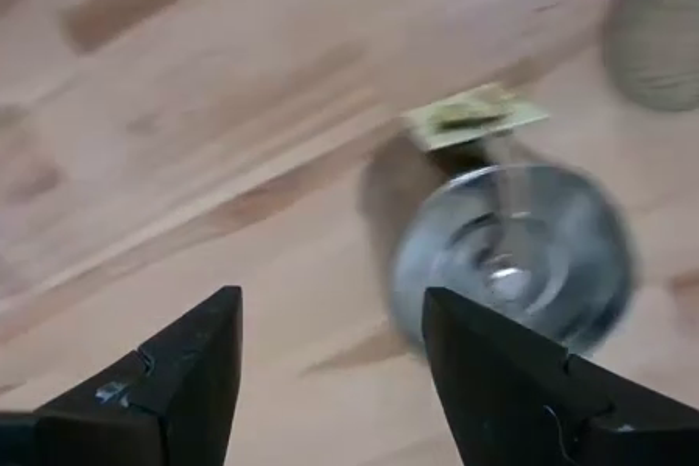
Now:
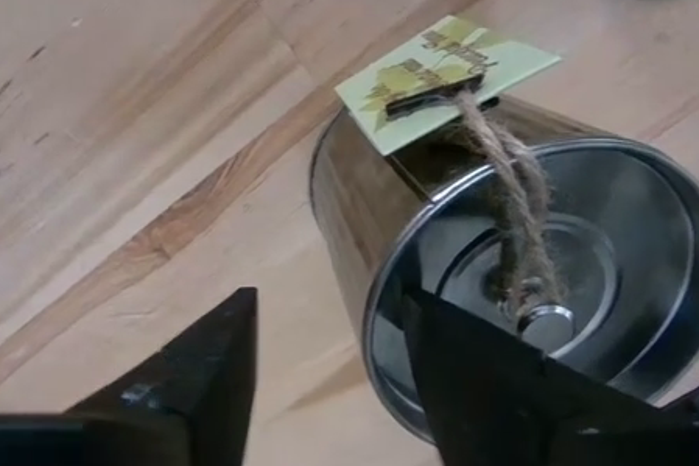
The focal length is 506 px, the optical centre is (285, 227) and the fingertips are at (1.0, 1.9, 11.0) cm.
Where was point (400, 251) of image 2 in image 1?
[424, 213]
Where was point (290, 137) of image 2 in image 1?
[361, 153]
